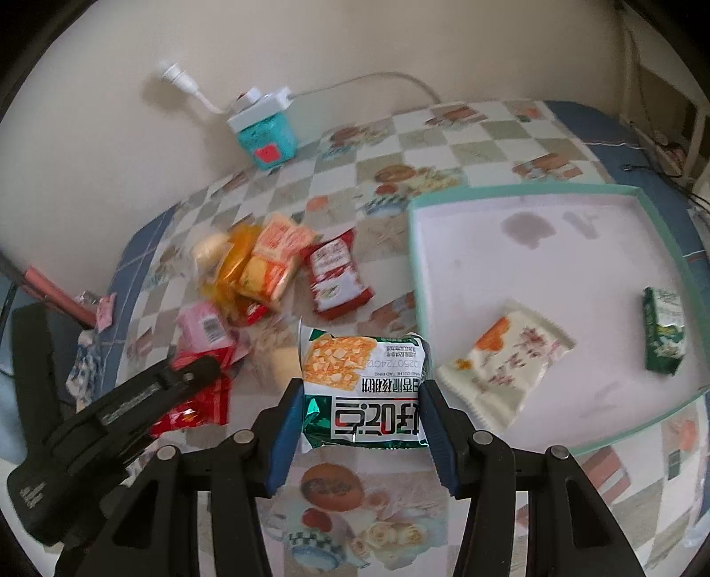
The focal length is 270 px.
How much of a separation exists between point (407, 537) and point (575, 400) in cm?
15.9

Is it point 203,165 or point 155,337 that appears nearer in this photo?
point 155,337

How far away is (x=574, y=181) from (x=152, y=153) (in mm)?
781

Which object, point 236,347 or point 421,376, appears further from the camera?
point 236,347

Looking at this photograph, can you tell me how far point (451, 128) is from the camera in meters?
0.33

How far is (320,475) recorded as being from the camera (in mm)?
187

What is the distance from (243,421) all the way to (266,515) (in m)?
0.09

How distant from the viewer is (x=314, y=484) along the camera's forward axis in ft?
0.60

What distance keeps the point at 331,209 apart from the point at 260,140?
217 millimetres

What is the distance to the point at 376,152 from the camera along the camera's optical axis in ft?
1.14

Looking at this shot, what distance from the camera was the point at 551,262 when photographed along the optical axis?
0.20m

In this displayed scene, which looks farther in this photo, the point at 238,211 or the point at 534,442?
the point at 238,211

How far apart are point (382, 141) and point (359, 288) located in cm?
27.7

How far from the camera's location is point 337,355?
12.2cm

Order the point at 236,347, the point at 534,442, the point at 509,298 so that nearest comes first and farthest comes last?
1. the point at 534,442
2. the point at 509,298
3. the point at 236,347

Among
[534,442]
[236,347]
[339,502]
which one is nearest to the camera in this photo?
[534,442]

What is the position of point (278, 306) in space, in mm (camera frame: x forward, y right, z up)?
(260, -80, 6)

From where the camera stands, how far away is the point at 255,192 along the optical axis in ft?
1.32

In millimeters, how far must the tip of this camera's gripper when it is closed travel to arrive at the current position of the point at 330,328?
119

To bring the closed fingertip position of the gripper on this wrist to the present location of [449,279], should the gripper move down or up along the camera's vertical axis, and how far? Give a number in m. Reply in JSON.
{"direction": "up", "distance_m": 0.065}

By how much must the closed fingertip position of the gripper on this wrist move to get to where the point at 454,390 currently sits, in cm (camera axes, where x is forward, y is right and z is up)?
(4.4, 6.4, -1.7)

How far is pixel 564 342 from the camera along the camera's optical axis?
0.15m

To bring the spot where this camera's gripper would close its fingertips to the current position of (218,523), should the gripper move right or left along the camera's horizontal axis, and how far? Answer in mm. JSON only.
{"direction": "left", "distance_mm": 32}

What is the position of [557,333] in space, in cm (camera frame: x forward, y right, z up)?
(15.8, 14.2, -1.5)

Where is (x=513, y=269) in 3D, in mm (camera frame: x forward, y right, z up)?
(208, 133, 38)

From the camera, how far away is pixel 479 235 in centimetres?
23.2

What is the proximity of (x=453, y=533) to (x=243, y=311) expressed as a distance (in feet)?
0.91
